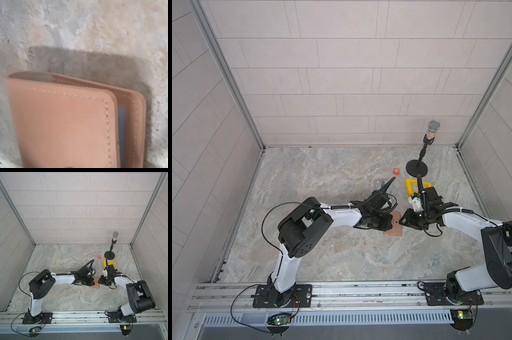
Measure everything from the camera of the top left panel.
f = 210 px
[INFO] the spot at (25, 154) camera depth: 14 cm
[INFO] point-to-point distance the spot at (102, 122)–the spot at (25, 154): 7 cm
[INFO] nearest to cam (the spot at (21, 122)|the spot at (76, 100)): the spot at (76, 100)
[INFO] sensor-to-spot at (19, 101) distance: 12 cm
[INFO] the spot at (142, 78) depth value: 9 cm
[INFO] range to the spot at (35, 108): 11 cm
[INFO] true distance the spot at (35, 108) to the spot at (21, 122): 2 cm
